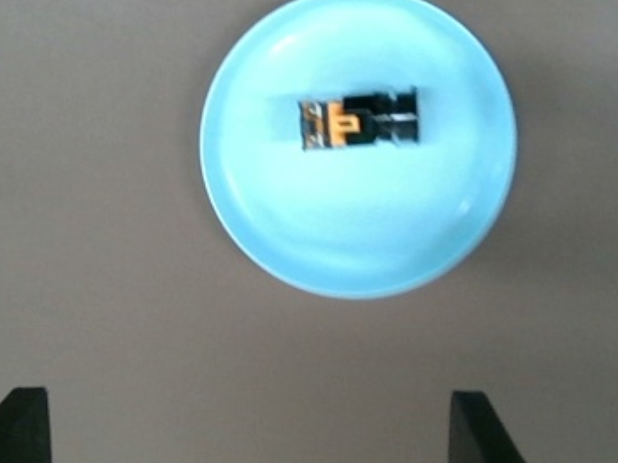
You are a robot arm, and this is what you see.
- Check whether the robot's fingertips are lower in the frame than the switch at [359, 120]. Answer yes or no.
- Yes.
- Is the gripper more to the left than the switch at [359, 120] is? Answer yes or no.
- Yes.
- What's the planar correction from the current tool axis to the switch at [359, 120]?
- 4.7 centimeters right, 7.1 centimeters up.
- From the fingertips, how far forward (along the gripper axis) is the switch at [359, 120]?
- Approximately 22.1 centimeters.
